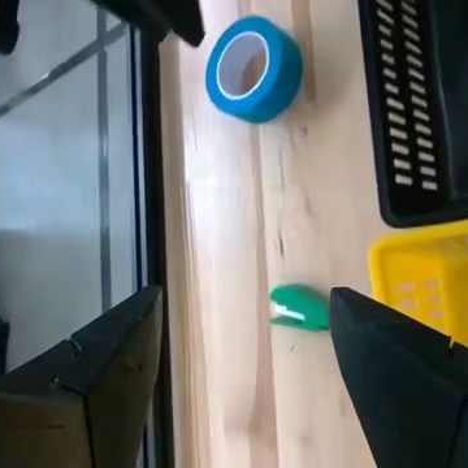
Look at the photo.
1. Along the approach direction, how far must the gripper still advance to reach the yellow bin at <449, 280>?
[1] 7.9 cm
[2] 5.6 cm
1
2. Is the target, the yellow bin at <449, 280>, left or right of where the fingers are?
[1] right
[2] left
1
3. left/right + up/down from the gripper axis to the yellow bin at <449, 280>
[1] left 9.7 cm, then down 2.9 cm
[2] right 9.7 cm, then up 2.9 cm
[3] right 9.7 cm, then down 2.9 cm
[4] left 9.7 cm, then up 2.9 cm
3
